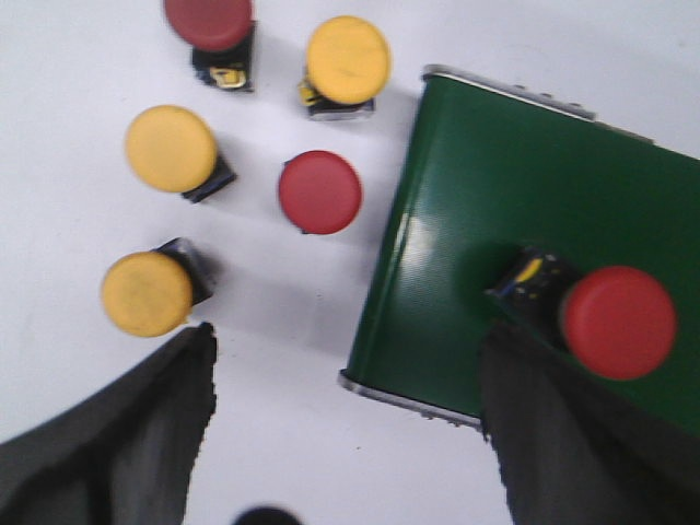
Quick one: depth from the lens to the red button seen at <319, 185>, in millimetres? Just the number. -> 238
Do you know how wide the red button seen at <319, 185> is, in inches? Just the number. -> 1.4
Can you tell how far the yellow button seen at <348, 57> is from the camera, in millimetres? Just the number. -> 238
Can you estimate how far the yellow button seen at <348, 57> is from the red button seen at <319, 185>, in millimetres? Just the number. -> 58
